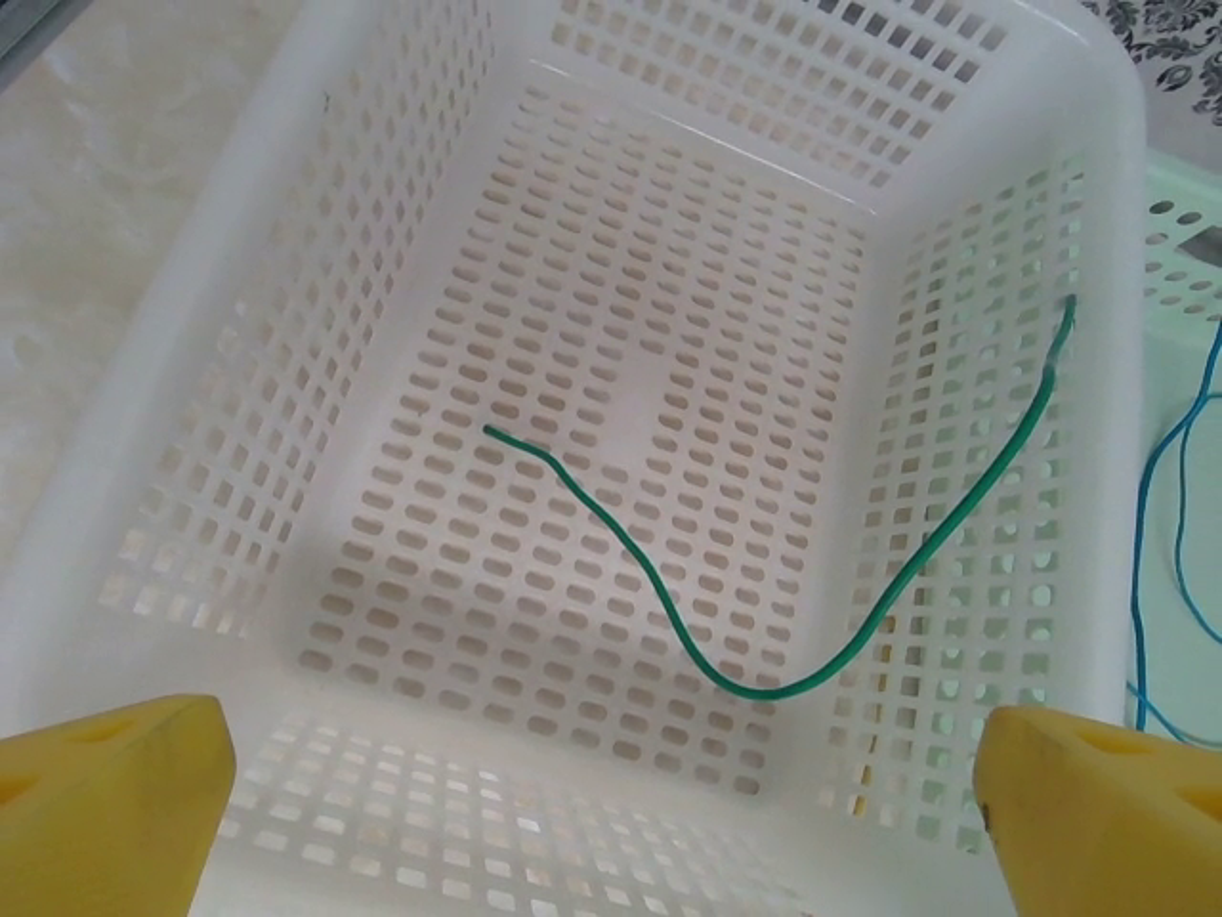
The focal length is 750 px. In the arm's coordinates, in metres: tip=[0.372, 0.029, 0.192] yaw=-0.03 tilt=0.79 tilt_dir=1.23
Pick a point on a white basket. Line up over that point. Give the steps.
White basket: at (153, 383)
Spot straight below the gripper: (450, 707)
Offset right in the picture ~ -0.079 m
Offset up in the picture ~ 0.070 m
Picture right, in the arm's axes = (cos(yaw), sin(yaw)) = (cos(-0.03), sin(-0.03)) = (1.000, -0.030)
Picture up, in the arm's axes = (-sin(yaw), cos(yaw)) = (0.030, 1.000)
Move = offset right * picture right + offset up * picture up = -0.079 * (1.000, -0.030) + 0.070 * (0.030, 1.000) = (-0.077, 0.072) m
Goal = tip + move = (0.372, 0.029) + (-0.077, 0.072) = (0.295, 0.101) m
Length of the move = sqrt((-0.077)**2 + 0.072**2) = 0.105 m
Lined up before moving (within 0.02 m)? 0.105 >= 0.02, so no
